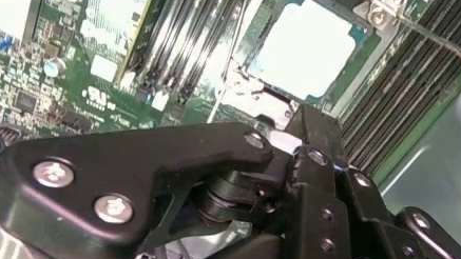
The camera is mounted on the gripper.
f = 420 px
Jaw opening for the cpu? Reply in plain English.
Best guess: 4.4 cm.

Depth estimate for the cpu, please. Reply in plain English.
Close to 22.5 cm.

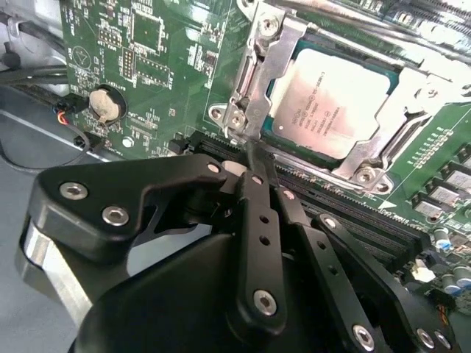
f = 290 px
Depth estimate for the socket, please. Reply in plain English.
Close to 13.0 cm.

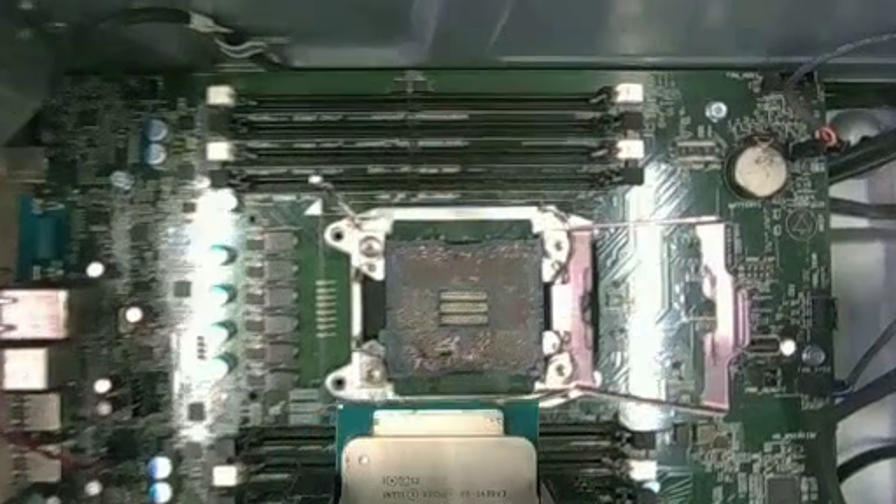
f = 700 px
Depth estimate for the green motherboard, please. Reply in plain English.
Close to 26.1 cm.

